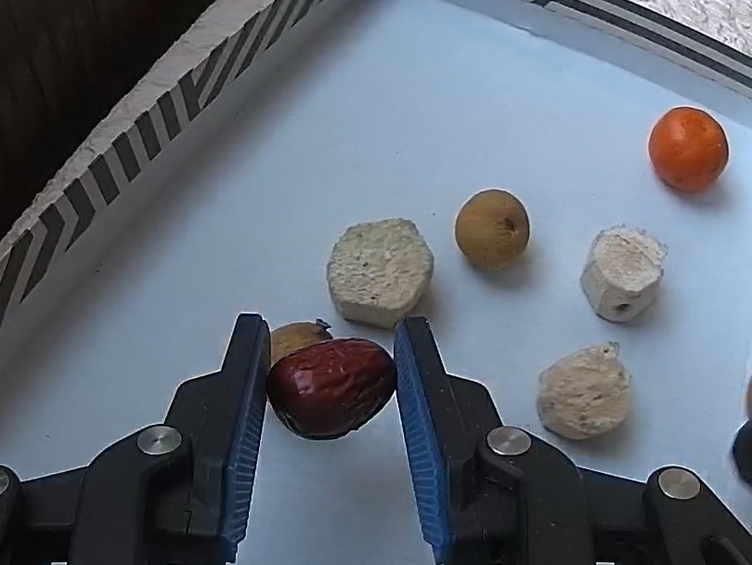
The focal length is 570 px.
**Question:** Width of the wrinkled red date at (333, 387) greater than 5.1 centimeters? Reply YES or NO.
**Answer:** NO

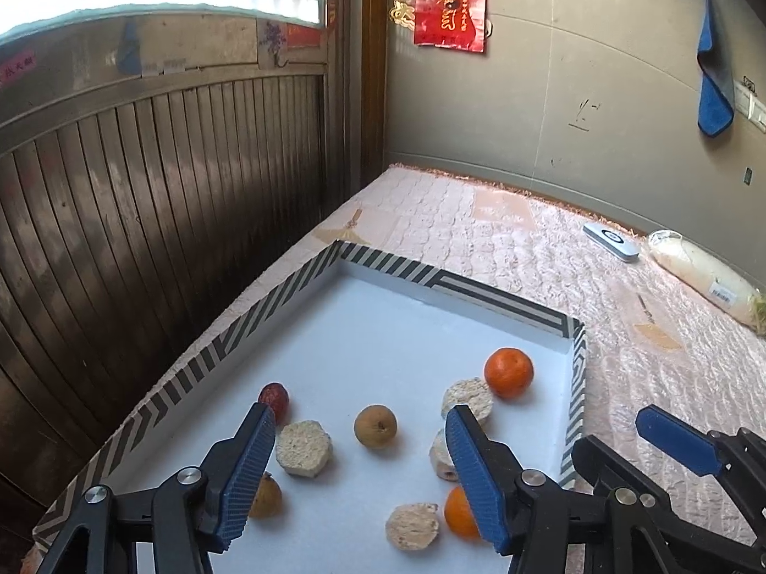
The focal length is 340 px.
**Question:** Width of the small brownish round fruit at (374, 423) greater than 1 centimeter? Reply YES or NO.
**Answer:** YES

